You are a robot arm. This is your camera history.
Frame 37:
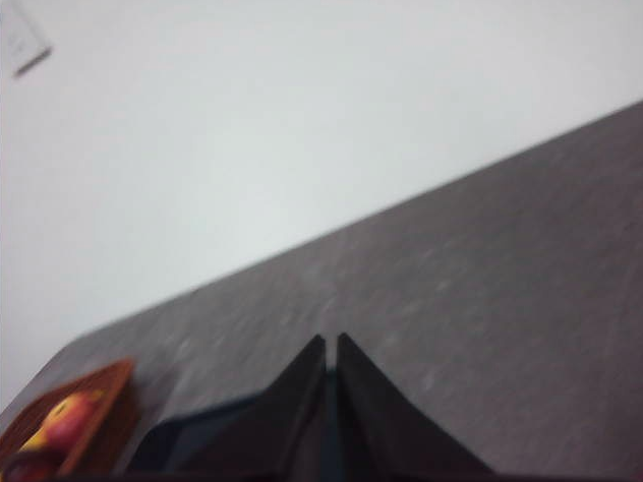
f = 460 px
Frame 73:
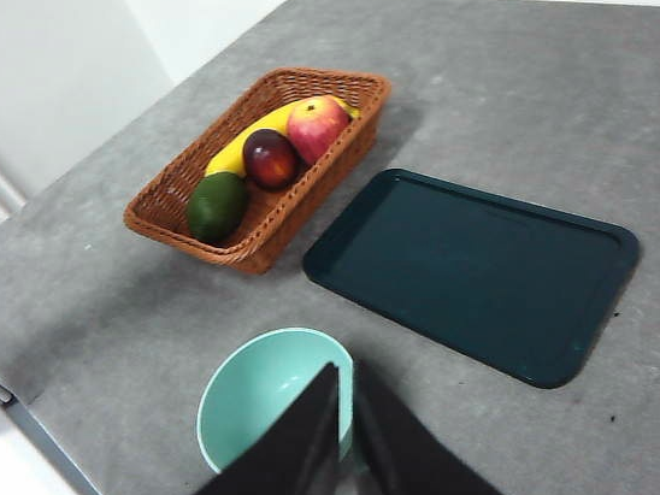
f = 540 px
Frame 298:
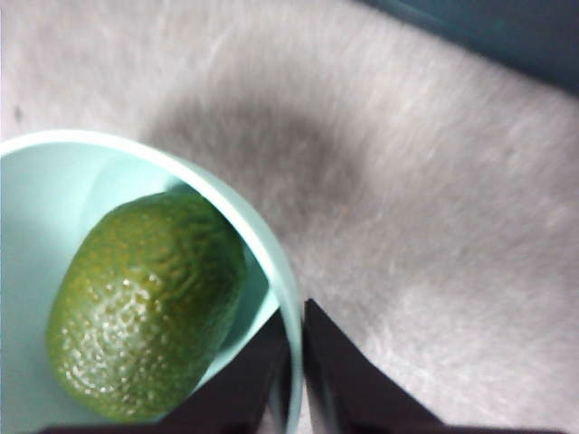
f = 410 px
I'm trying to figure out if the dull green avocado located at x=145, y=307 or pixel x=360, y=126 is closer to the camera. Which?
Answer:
the dull green avocado located at x=145, y=307
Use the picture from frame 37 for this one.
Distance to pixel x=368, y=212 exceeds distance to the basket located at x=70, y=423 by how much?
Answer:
about 281mm
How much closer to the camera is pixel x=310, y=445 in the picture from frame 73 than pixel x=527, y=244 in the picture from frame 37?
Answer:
417mm
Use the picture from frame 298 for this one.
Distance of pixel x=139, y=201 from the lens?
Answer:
about 124mm
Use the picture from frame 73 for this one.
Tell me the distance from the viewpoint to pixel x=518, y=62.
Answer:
about 681mm
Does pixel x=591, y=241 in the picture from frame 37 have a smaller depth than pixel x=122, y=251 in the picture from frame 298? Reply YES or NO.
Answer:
NO
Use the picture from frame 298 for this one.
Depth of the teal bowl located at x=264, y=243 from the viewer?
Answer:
about 105mm
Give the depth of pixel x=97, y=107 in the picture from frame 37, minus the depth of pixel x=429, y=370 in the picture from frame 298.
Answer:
662mm
